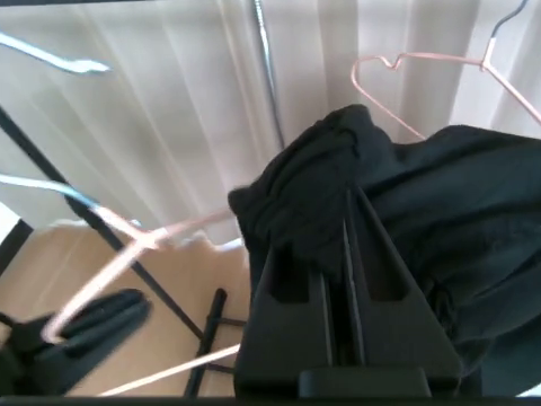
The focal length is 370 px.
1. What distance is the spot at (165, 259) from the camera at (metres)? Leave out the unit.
1.55
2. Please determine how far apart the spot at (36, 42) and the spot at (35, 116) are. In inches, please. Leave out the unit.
11
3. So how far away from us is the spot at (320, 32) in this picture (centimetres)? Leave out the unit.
72
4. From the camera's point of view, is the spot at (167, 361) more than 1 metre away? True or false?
true
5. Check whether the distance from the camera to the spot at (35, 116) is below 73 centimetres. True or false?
false
